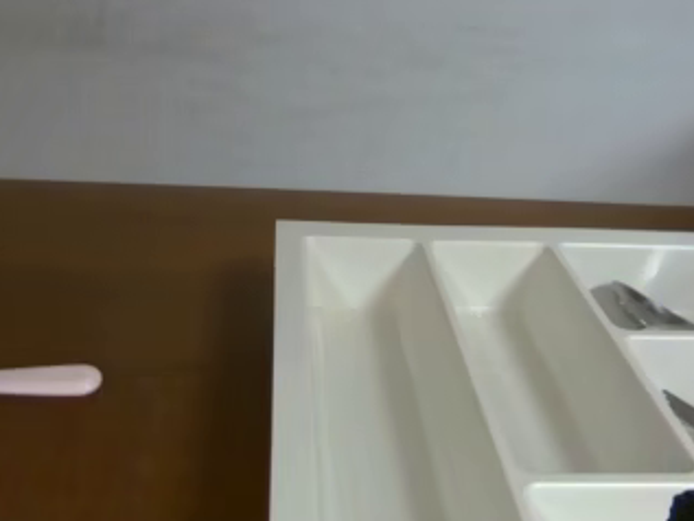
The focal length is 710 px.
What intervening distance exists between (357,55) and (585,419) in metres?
0.34

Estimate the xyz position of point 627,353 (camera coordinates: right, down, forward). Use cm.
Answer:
(13.9, 4.6, 35.4)

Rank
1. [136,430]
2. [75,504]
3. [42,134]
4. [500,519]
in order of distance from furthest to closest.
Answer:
[42,134], [136,430], [75,504], [500,519]

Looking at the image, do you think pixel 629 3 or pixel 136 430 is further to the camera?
pixel 629 3

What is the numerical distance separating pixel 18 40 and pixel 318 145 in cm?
25.1

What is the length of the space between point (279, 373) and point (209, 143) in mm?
334

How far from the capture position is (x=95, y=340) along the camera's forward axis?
1.342 feet

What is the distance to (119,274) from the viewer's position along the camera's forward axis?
1.561 ft

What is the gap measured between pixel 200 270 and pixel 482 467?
256 mm

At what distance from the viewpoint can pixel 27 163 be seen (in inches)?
23.54

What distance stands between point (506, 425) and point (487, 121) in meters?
0.31

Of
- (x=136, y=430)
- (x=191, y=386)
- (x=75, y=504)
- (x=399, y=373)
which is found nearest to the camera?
(x=75, y=504)

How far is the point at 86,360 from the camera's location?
0.39 metres

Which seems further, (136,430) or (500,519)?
(136,430)

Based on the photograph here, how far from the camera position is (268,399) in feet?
1.23

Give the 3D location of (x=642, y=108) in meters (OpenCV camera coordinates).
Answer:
(0.252, -0.130, 0.614)

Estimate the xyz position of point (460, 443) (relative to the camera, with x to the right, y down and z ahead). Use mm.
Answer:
(54, 87, 337)

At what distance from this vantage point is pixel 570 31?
0.58 m

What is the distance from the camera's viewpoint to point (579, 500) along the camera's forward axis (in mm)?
275

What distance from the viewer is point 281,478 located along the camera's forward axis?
10.22 inches

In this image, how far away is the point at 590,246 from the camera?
0.46 meters

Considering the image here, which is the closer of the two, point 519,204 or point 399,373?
point 399,373

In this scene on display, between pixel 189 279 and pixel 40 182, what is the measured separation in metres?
0.21
